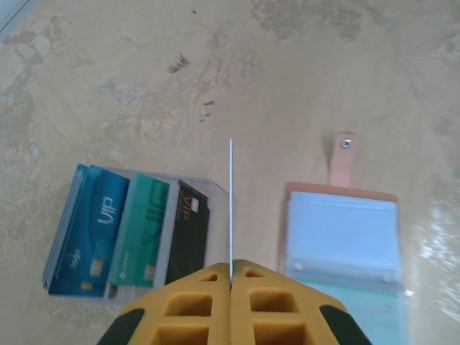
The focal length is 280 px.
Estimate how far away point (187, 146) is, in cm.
30.8
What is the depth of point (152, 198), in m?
0.233
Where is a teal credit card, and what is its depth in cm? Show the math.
Position in the image: (138, 241)
Endpoints: (129, 285), (148, 176)
Size in the image = sqrt((148 - 129)^2 + (285 - 176)^2) = 111 px
True size ≈ 8.5 cm
Distance = focal length * true size / size in the image = 280 * 8.5 / 111 = 21.4 cm
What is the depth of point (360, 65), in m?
0.336
